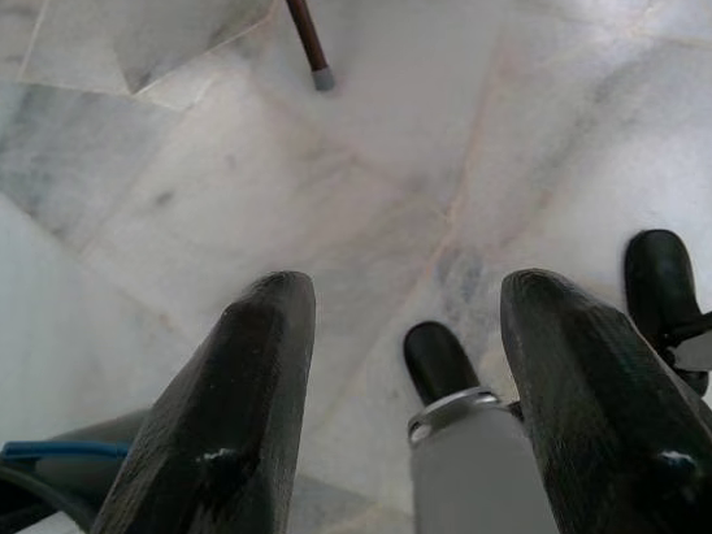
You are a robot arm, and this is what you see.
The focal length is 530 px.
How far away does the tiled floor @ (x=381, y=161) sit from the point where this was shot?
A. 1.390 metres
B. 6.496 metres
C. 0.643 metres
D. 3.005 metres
C. 0.643 metres
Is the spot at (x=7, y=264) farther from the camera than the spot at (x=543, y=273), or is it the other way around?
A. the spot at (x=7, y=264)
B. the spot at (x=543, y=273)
A. the spot at (x=7, y=264)
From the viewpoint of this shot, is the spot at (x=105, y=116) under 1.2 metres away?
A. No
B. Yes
B. Yes
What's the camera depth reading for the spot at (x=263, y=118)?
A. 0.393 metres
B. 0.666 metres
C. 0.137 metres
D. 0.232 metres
B. 0.666 metres
